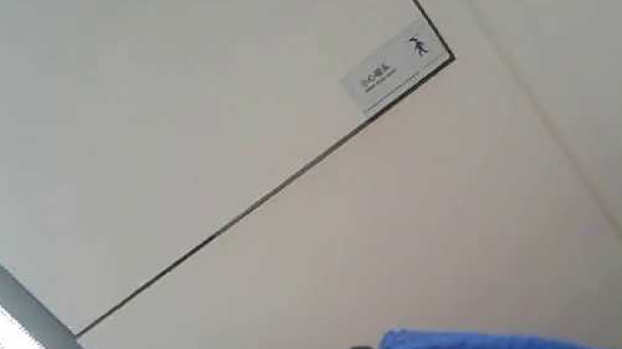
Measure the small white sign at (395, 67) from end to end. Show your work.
Actual span ≈ 14.8 cm
Edges: (353, 100), (437, 37)
Span in pixels = √((437 − 353)² + (100 − 37)²) = 105 px
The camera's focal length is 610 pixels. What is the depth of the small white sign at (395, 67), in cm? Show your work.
Depth = focal length × actual span / span in pixels = 610 × 14.8 / 105 = 86.0 cm
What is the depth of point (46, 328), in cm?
99.1
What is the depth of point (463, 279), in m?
1.002
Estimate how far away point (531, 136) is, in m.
0.933
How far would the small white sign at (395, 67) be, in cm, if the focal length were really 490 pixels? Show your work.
Depth = focal length × actual span / span in pixels = 490 × 14.8 / 105 = 69.1 cm
